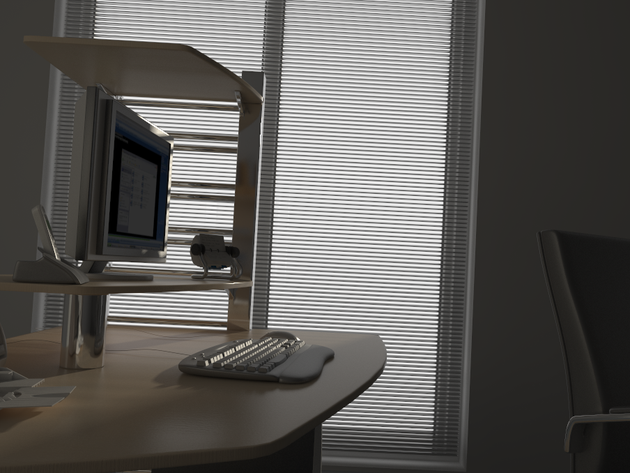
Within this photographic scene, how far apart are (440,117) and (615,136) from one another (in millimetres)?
809

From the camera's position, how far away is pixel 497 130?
2.85 metres

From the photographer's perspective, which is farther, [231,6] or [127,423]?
[231,6]

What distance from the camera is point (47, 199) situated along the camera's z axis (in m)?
2.93

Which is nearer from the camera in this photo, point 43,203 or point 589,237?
point 589,237

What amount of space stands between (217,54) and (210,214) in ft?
2.51

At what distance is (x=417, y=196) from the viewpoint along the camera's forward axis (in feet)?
9.94

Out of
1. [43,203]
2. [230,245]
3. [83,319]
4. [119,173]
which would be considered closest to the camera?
[83,319]

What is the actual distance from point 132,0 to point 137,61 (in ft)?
5.10

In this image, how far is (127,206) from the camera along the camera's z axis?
4.94 ft

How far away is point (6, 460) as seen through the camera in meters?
0.65

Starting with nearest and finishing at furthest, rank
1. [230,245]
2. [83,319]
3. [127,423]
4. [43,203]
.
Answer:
[127,423] < [83,319] < [230,245] < [43,203]

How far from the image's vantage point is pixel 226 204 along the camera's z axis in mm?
3032

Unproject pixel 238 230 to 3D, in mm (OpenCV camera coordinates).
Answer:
(-243, -19, 1981)

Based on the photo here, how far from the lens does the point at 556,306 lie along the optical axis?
1.22 metres

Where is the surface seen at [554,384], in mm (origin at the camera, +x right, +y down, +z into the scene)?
(1094, 674, 2797)

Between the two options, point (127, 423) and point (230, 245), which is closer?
point (127, 423)

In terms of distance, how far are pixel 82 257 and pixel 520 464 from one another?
2.27m

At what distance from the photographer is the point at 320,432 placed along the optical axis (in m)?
1.73

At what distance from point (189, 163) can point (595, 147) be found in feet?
6.33

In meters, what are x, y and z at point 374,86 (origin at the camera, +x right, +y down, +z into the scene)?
(0.30, -0.74, 3.06)

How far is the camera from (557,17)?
9.44ft

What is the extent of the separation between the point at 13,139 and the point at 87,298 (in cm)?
202
